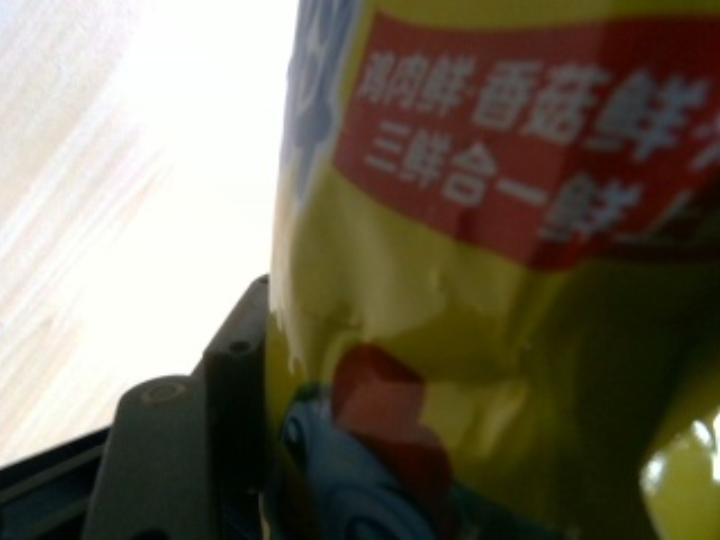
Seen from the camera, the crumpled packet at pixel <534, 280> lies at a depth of 0.05 m.
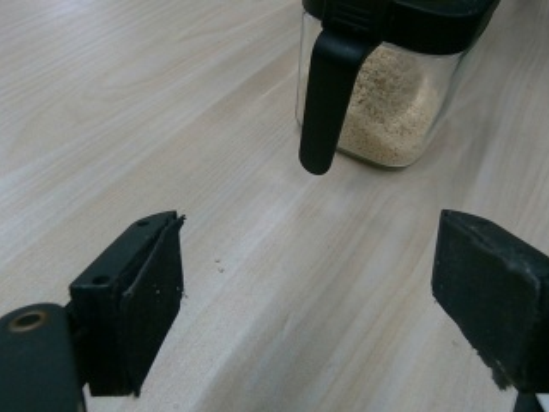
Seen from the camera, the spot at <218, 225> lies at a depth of 0.17 m.
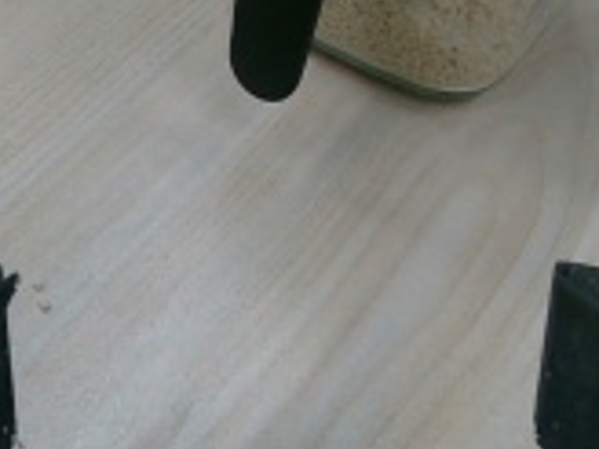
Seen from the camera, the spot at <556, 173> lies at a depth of 0.18 m.
